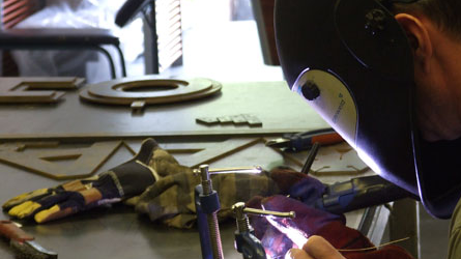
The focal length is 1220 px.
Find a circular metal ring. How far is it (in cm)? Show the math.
Pixel: (144, 92)
Edge pixels: (79, 94), (221, 87)
Apparent size = √((221 - 79)² + (94 - 87)²) = 142 px
Actual size ≈ 30.0 cm
Distance = focal length × actual size / apparent size = 1220 × 30.0 / 142 = 257.7 cm
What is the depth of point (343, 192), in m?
1.70
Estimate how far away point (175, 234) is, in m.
1.70
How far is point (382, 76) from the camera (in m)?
1.36
